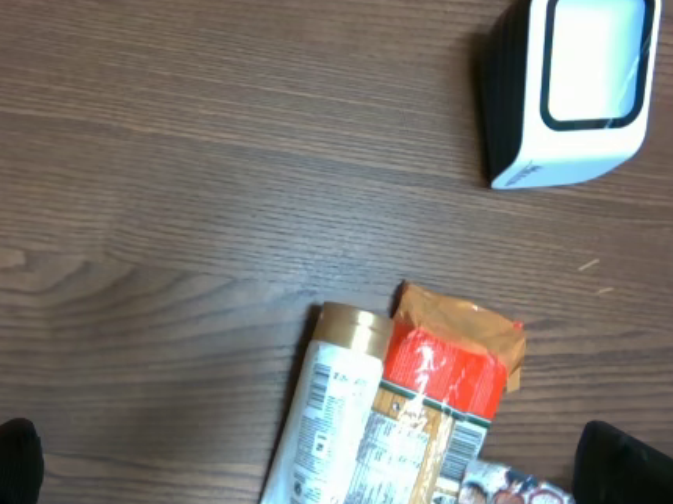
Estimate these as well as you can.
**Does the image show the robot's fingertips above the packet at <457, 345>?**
No.

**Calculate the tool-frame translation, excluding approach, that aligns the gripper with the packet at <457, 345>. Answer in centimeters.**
Right: 10.2 centimeters / down: 11.7 centimeters.

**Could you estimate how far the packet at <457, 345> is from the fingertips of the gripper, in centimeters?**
25.7 centimeters.

